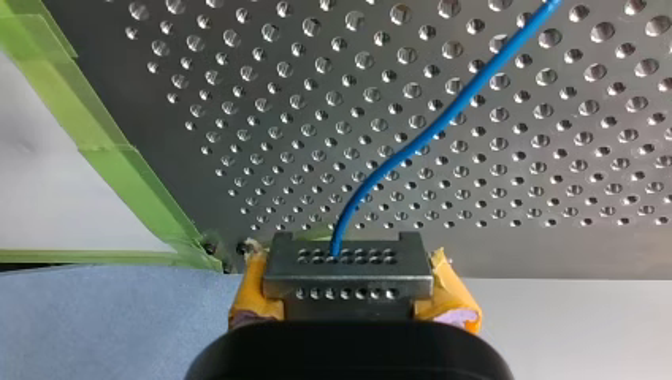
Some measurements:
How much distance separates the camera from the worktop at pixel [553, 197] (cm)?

approx. 28.1 centimeters

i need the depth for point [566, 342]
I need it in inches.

approx. 19.6 inches

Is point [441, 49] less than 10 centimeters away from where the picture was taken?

no

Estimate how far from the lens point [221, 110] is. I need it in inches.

approx. 10.5 inches

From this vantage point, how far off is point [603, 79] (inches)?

approx. 8.5 inches

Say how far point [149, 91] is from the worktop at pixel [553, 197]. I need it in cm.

approx. 23.8 centimeters

